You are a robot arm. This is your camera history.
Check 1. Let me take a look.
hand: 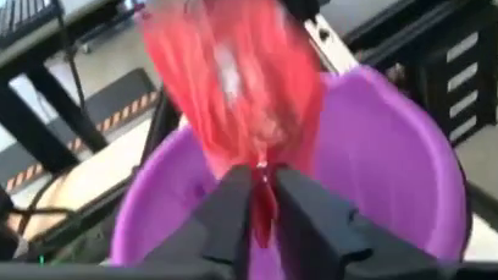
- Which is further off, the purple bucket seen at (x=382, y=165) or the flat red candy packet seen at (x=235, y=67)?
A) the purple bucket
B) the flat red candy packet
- A
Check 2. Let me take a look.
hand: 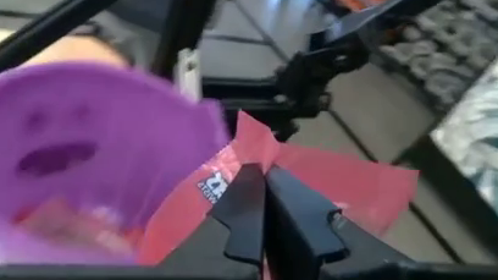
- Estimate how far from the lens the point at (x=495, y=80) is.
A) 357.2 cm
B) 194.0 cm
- B
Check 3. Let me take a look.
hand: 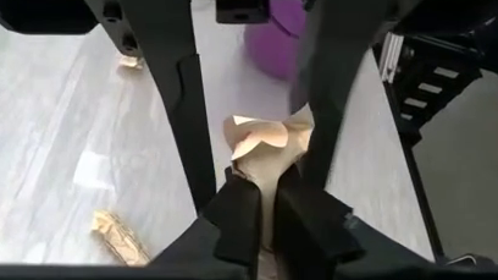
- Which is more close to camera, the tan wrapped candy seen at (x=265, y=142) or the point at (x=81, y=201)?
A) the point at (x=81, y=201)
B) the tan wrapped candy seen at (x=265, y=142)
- B
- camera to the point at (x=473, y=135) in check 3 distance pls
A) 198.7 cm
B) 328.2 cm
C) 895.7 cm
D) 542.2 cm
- A
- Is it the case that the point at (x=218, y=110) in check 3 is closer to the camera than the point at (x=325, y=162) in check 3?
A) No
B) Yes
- A
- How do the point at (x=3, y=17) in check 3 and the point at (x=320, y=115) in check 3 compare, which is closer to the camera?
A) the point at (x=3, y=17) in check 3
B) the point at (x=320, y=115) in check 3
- B
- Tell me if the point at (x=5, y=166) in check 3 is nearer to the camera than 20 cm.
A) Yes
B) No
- B
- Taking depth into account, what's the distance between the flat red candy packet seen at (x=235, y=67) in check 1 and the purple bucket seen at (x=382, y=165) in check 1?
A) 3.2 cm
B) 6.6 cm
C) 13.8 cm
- C
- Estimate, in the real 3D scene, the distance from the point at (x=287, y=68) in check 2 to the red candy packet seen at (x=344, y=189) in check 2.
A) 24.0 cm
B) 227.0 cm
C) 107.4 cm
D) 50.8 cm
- D
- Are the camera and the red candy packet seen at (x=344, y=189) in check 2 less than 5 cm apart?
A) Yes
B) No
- B
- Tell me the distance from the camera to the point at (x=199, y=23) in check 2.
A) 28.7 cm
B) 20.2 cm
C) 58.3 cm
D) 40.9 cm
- D
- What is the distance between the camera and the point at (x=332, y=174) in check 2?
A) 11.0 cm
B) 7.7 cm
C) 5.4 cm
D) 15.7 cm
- A
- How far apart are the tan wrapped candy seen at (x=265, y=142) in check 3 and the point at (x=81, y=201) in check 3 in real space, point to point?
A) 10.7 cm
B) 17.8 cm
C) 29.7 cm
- C
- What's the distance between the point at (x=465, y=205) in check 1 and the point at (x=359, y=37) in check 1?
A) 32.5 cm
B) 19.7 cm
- A
